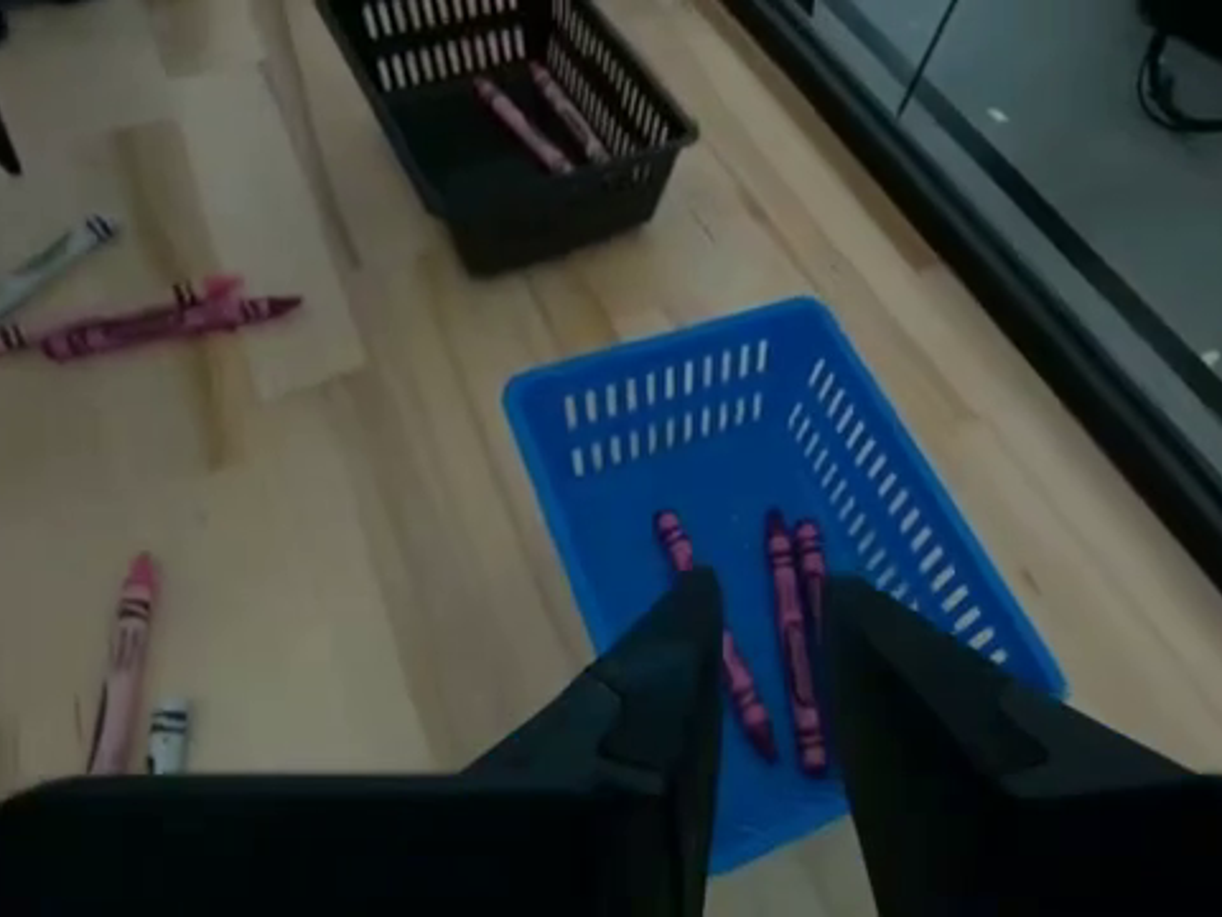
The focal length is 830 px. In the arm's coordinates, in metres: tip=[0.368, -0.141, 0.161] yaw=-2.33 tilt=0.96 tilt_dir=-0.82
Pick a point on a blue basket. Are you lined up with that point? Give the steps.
Blue basket: at (899, 510)
Going straight down, the gripper lands at: (690, 842)
Error right in the image ≈ 0.063 m
Error up in the image ≈ 0.091 m
Image right, in the arm's axes = (cos(yaw), sin(yaw)) = (cos(-2.33), sin(-2.33)) = (-0.688, -0.725)
Image up, in the arm's axes = (-sin(yaw), cos(yaw)) = (0.725, -0.688)
Move = error right · image right + error up · image up = 0.063 · (-0.688, -0.725) + 0.091 · (0.725, -0.688) = (0.023, -0.108) m
New position = tip + move = (0.368, -0.141) + (0.023, -0.108) = (0.391, -0.249) m
Distance to move = √(0.023² + (-0.108)²) = 0.110 m
Lined up (within 0.02 m)? 0.110 ≥ 0.02, so no
